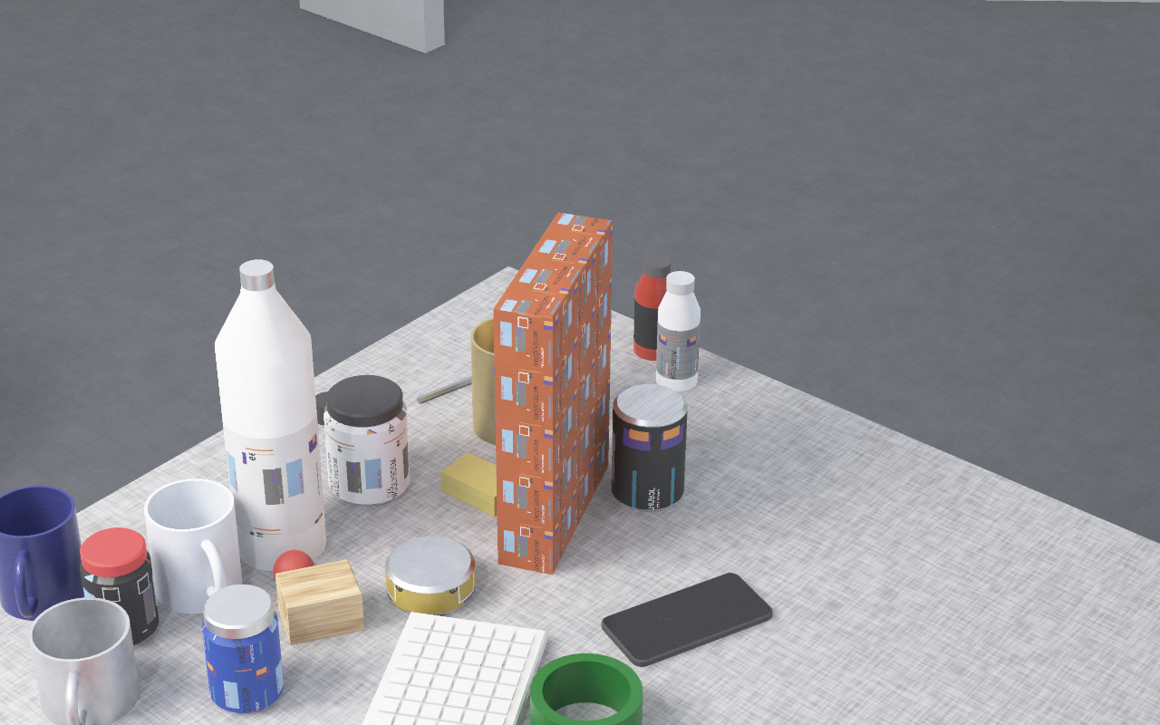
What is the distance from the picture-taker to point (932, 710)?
1782mm

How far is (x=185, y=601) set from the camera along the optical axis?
6.167 feet

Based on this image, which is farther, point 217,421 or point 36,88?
point 36,88

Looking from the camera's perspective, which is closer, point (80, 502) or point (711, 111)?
point (80, 502)

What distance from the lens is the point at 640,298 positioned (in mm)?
2234

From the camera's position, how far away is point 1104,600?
75.35 inches

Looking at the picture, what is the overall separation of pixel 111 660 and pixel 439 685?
28.4 centimetres

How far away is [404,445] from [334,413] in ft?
0.268

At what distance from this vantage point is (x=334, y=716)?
5.808 feet

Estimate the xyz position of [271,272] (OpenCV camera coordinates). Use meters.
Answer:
(-0.277, -0.081, 1.809)

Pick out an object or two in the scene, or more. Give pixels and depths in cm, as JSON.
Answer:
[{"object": "mug", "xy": [40, 556], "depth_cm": 184.1}, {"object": "can", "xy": [649, 447], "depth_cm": 198.1}]

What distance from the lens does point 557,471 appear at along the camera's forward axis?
1.893 m

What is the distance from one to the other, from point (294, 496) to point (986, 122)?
9.941 ft

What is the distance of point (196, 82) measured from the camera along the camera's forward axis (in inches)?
187.36

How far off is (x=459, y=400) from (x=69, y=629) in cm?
55.3

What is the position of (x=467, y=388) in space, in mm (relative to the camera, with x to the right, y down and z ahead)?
(-124, 28, 2217)

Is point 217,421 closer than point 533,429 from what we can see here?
No

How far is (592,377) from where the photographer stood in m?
1.962
